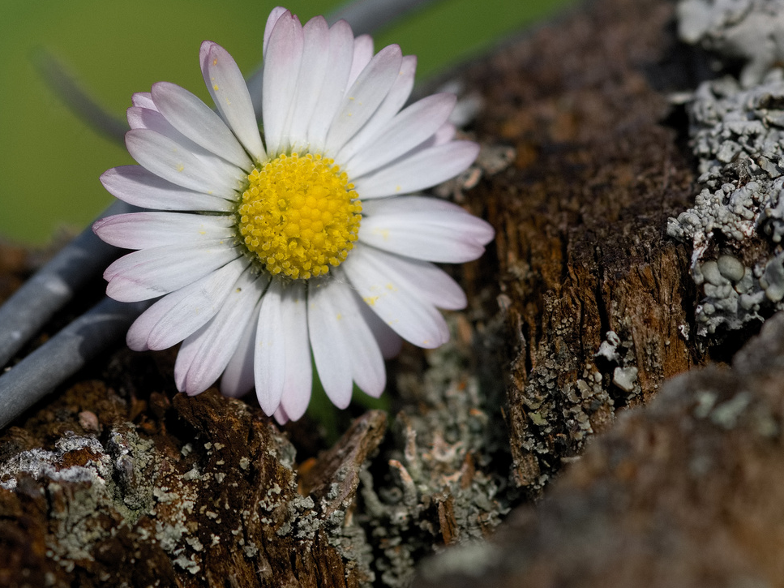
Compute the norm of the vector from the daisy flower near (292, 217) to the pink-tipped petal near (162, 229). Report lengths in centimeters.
0.8 centimeters

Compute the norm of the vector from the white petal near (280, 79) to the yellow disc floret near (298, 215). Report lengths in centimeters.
0.8 centimeters

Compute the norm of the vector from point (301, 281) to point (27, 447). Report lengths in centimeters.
1.8 centimeters

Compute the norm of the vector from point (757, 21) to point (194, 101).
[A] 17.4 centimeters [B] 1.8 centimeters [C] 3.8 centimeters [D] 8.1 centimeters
C

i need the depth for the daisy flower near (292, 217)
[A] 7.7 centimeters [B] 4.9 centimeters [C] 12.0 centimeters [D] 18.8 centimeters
A

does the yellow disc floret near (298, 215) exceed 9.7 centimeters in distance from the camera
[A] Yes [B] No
B

